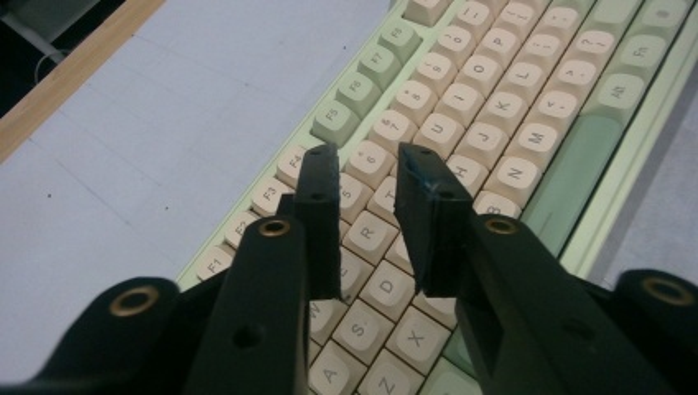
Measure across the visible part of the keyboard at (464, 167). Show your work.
Physical span ≈ 13.6 cm
Endpoints: (343, 72), (591, 267)
Apparent span = √((591 − 343)² + (267 − 72)²) = 315 px
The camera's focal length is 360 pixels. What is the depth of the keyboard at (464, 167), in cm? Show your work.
Distance = focal length × physical span / apparent span = 360 × 13.6 / 315 = 15.5 cm
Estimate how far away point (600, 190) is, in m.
0.14
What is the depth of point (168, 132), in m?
0.25
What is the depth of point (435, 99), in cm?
16.8
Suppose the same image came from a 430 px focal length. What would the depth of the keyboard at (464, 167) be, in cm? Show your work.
Distance = focal length × physical span / apparent span = 430 × 13.6 / 315 = 18.6 cm
